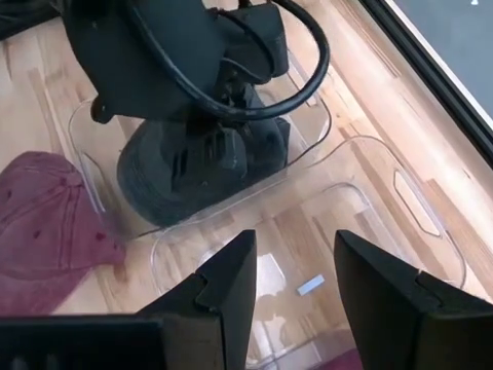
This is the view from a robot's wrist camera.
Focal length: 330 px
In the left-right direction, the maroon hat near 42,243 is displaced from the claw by 10.1 inches to the left.
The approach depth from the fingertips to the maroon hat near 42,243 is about 8.4 inches.
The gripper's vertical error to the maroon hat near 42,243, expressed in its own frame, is 5.0 inches down.
